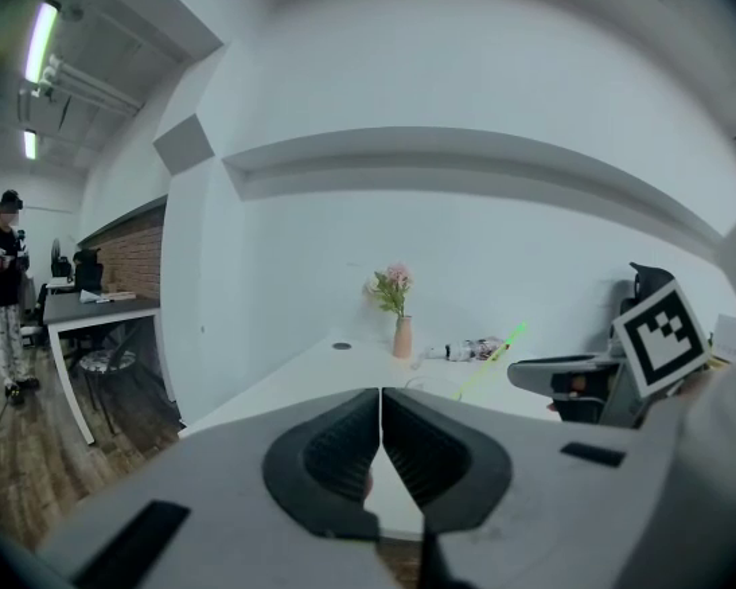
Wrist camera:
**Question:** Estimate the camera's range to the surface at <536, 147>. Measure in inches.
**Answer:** 17.7

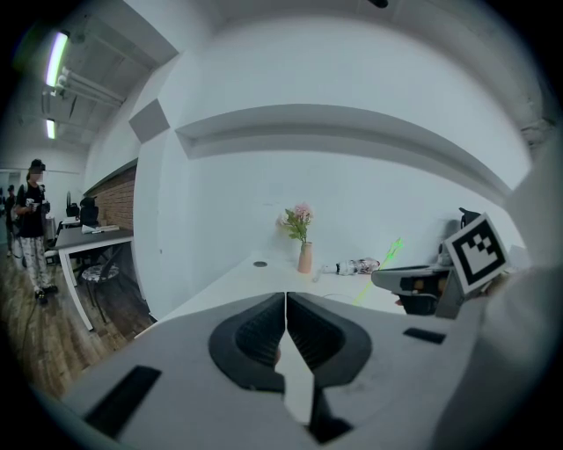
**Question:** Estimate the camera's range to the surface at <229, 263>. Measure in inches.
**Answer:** 28.5

